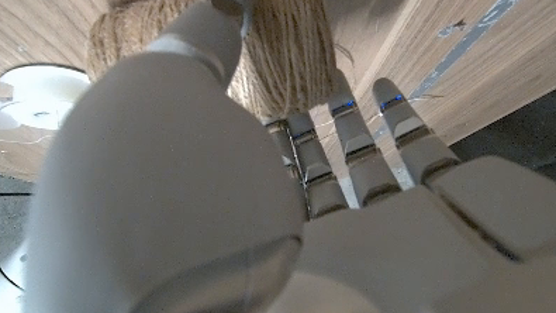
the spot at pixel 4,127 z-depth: 8.7 in
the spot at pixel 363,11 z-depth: 7.9 in
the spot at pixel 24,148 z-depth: 12.1 in
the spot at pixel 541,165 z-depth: 20.3 in
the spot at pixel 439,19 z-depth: 8.7 in
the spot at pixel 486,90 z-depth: 15.5 in
